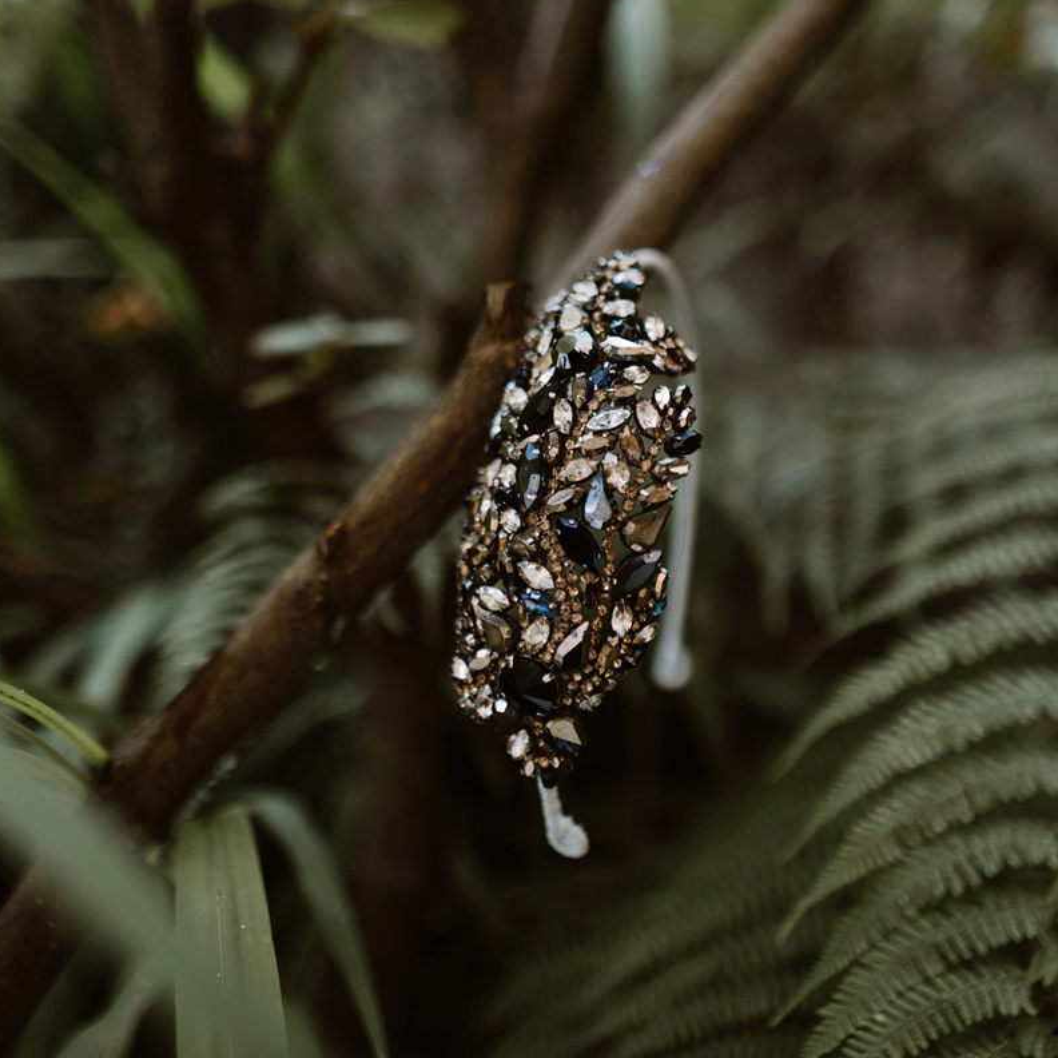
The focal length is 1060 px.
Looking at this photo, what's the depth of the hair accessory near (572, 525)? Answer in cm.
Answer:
Somewhere near 23.7 centimetres.
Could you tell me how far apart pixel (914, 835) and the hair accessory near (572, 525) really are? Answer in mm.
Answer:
I'd say 109 millimetres.
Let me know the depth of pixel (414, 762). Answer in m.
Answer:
About 0.320 metres from the camera.
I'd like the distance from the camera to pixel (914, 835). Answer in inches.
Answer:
9.8 inches from the camera.
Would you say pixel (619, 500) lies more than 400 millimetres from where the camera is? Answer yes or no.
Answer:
No.
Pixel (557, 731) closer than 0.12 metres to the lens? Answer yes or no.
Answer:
No.
